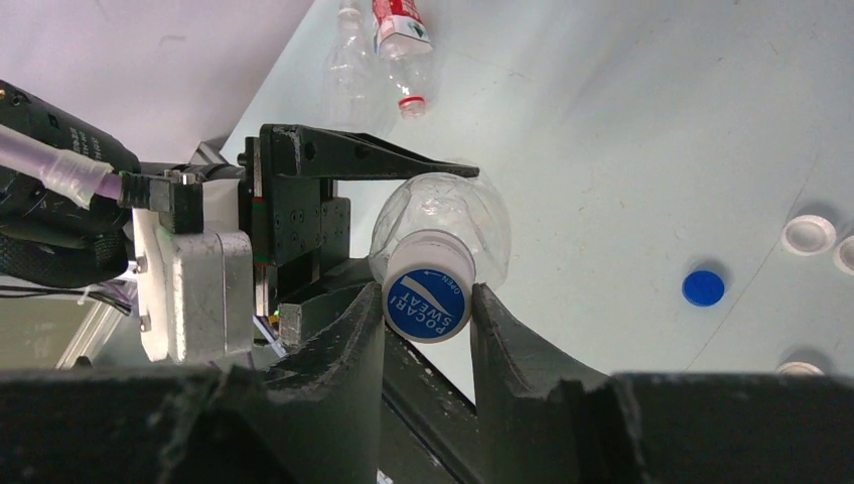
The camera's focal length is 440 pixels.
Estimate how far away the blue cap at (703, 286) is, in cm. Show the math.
True size ≈ 2.9 cm
Opposite edges: (703, 270), (703, 306)
Apparent size = 306 − 270 = 36 px
Depth = focal length × true size / apparent size = 440 × 2.9 / 36 = 35.4 cm
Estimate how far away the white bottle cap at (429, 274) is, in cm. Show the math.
True size ≈ 3.7 cm
Opposite edges: (421, 342), (435, 230)
Apparent size = √((435 − 421)² + (342 − 230)²) = 113 px
Depth = focal length × true size / apparent size = 440 × 3.7 / 113 = 14.4 cm
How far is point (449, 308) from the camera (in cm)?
13.5
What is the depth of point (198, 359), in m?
0.136
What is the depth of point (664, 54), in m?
0.416
